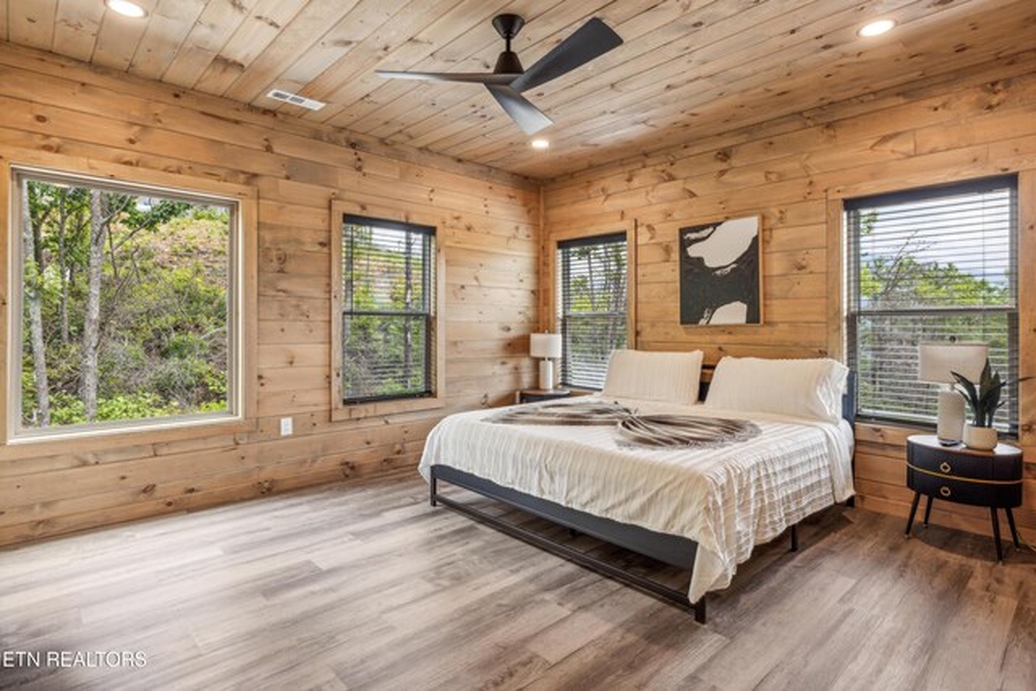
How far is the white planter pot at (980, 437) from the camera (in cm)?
283.4
